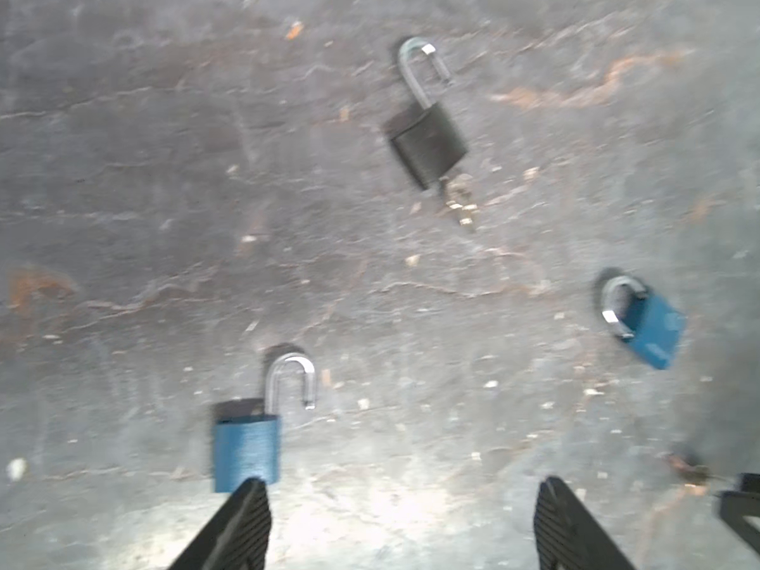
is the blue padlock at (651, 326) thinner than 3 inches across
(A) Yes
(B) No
(A)
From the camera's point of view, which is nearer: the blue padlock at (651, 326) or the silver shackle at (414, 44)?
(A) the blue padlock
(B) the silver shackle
(B)
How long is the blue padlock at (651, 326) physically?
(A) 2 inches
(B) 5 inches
(A)
